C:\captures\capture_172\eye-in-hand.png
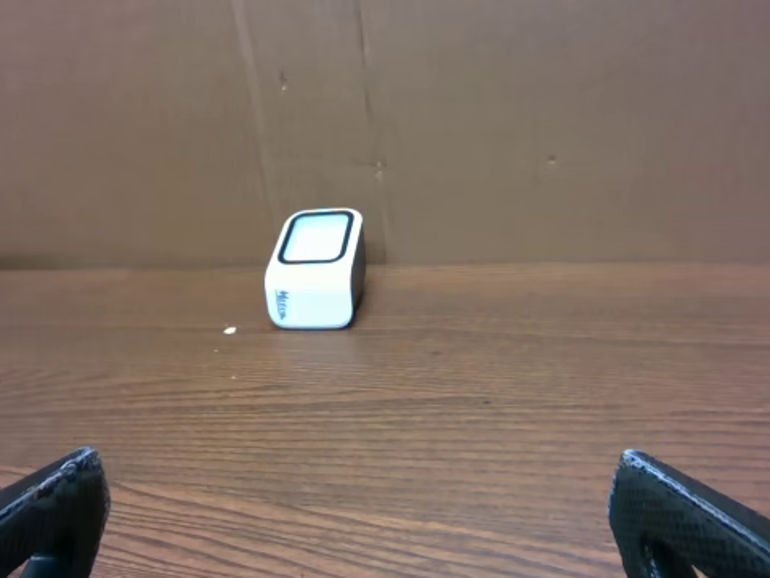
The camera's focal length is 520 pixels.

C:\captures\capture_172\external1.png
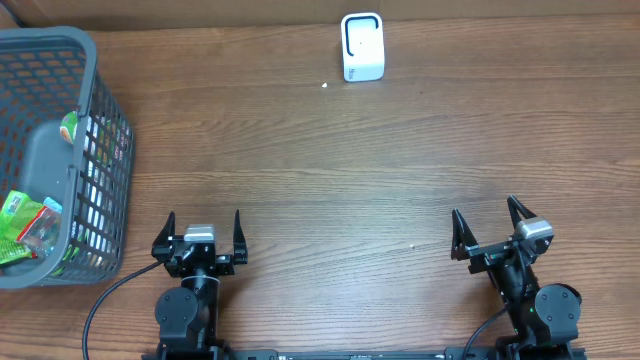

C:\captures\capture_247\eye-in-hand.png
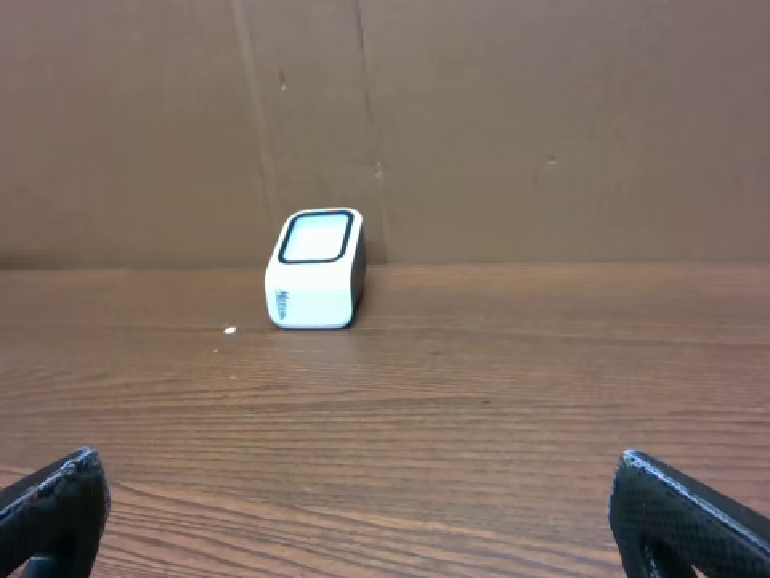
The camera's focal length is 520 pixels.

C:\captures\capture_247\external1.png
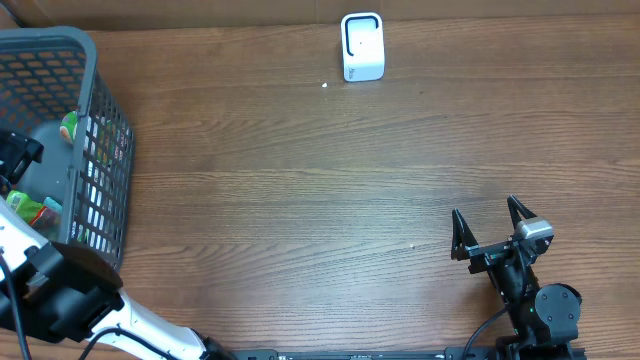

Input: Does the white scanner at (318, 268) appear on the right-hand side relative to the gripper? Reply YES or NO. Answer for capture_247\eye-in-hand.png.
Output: NO
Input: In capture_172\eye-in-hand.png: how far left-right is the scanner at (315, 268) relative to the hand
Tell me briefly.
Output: It comes to 43 mm left.
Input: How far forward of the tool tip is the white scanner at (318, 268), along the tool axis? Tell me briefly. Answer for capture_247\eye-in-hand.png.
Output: That'd be 403 mm.
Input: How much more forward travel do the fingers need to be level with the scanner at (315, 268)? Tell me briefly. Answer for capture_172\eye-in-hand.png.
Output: The scanner at (315, 268): 403 mm.
